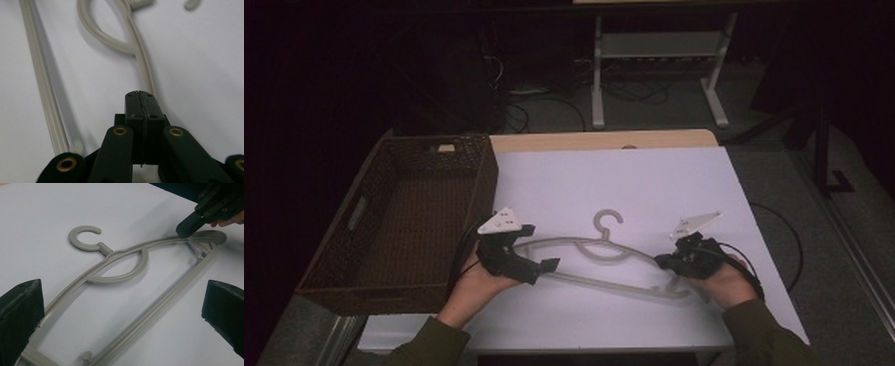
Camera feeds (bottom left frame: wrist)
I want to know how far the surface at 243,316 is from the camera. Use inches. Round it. 3 inches
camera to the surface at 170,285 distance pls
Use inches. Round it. 10 inches
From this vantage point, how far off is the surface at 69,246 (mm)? 254 millimeters
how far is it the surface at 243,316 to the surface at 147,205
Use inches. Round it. 14 inches
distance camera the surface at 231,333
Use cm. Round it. 8 centimeters
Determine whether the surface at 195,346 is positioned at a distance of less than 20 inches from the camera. yep
